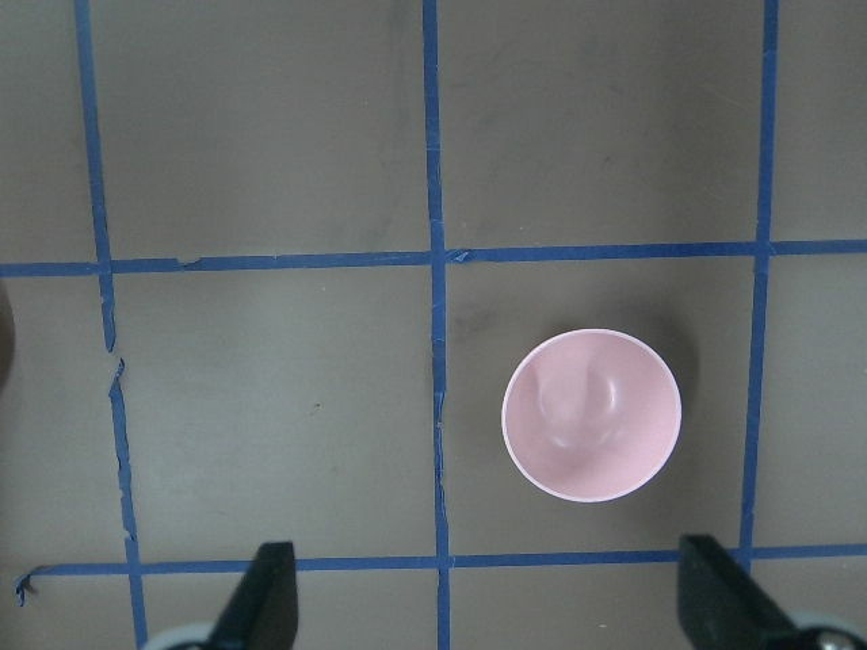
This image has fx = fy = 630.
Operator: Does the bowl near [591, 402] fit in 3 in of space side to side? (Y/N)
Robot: N
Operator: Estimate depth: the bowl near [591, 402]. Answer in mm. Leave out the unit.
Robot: 470
